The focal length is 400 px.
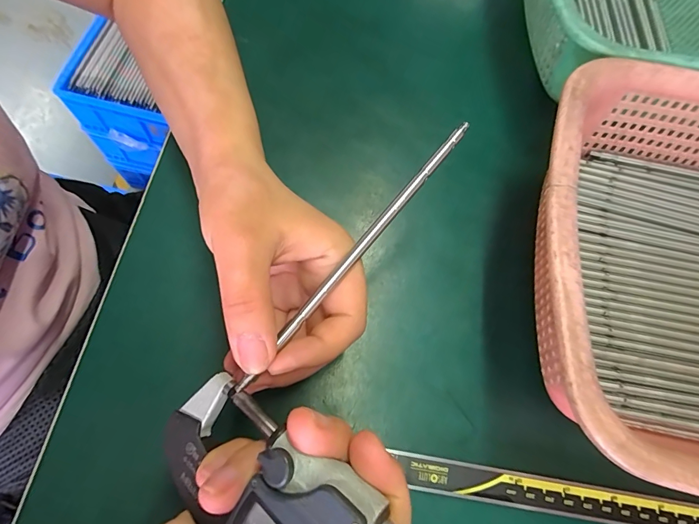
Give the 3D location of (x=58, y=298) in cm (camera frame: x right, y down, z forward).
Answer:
(-20.5, 2.6, 28.3)

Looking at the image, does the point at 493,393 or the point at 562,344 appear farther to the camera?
the point at 493,393

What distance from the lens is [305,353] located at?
0.554ft

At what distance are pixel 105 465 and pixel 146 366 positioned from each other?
51 millimetres

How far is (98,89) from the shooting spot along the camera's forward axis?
777 mm

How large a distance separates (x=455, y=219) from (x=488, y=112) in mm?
97

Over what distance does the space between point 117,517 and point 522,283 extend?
25.5 centimetres

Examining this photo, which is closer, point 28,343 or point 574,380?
point 574,380

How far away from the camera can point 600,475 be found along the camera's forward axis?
0.692 ft

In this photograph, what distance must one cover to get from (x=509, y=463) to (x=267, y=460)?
5.47 inches

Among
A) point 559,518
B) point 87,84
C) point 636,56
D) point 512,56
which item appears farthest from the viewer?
point 87,84

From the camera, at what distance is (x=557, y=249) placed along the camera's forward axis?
0.590 ft

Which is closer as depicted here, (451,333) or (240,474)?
(240,474)

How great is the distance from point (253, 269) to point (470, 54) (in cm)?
27.0

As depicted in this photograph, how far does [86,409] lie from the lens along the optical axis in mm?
212

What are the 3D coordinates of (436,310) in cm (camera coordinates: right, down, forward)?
(5.4, 3.0, 24.6)

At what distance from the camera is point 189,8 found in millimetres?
234

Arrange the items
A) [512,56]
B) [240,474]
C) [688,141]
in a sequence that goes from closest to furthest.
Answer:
[240,474]
[688,141]
[512,56]

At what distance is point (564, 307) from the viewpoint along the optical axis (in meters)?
0.170

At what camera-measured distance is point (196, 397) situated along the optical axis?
0.560 ft

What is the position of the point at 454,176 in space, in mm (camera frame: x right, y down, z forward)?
(75, -60, 284)

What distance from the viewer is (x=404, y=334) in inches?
9.35

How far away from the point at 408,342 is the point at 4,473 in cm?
30.4
